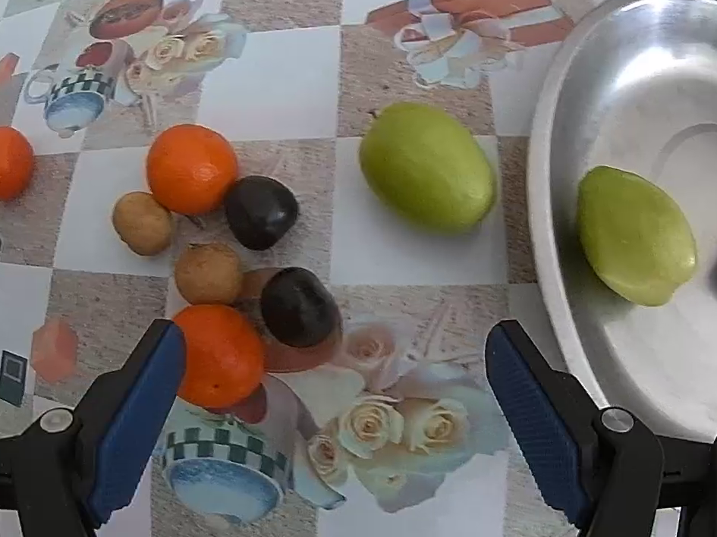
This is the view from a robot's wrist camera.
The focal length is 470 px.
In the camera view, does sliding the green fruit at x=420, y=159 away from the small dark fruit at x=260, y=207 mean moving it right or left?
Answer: Right.
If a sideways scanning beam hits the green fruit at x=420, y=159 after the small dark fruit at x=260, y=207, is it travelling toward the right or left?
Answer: Right.
